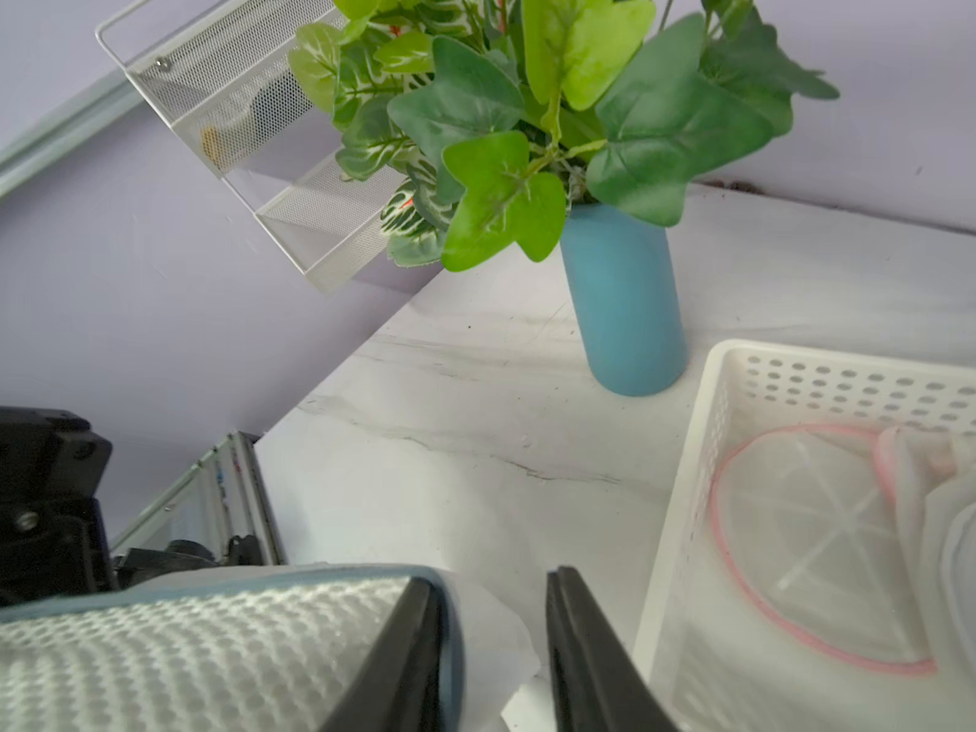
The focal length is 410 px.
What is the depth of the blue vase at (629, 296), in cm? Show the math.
Physical size ≈ 8.6 cm
Edges: (574, 307), (675, 288)
Apparent size = sqrt((675 - 574)^2 + (307 - 288)^2) = 103 px
Depth = focal length * physical size / apparent size = 410 * 8.6 / 103 = 34.2 cm
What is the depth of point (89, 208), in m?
0.466
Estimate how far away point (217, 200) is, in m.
0.532
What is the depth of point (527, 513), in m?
0.406
